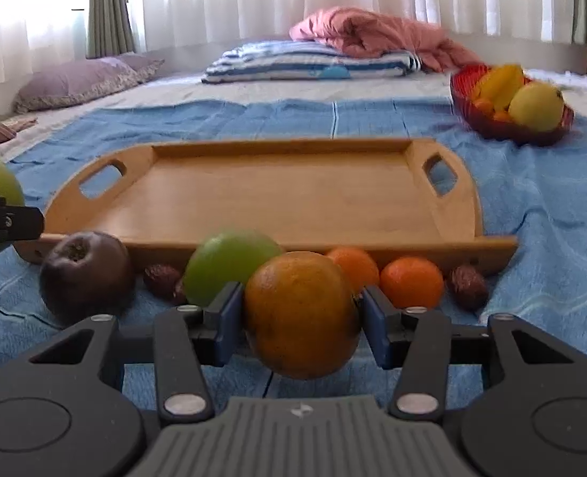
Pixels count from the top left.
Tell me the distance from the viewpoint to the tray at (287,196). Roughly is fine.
It's roughly 357mm from the lens.
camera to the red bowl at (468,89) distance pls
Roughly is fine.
Approximately 582mm.
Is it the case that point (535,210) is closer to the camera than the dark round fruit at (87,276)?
No
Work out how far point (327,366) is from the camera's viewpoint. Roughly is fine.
About 126mm from the camera.
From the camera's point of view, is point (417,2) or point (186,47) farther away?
It's point (186,47).
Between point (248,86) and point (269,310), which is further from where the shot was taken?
Point (248,86) is farther.
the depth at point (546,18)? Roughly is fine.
Around 1358mm.
